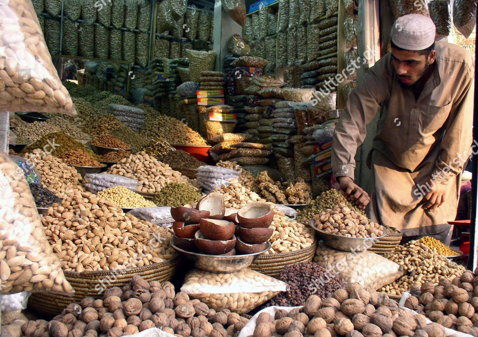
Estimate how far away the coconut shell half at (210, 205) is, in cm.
178.3
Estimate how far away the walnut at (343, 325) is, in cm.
108.5
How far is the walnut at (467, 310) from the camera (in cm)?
124.0
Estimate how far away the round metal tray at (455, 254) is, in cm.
211.5
